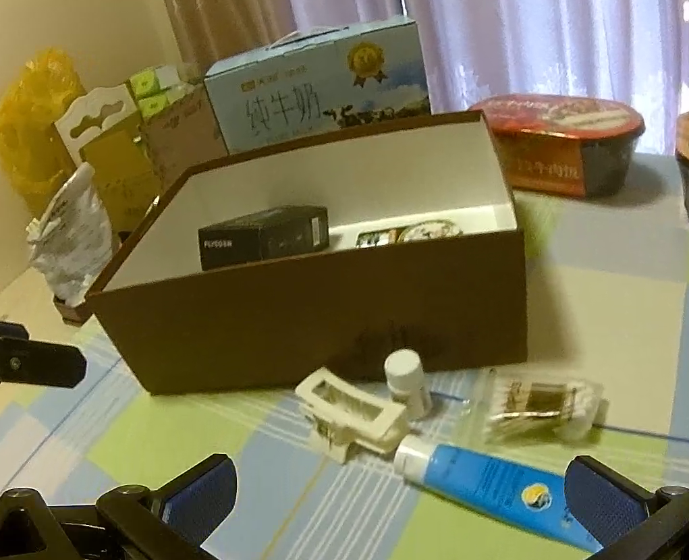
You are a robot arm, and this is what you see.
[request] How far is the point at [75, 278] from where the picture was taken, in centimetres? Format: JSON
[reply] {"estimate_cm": 118.1}
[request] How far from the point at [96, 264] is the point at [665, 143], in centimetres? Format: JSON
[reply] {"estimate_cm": 158.0}
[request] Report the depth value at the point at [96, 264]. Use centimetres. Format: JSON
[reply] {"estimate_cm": 121.2}
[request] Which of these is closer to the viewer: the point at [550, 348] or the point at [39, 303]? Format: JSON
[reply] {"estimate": "point at [550, 348]"}
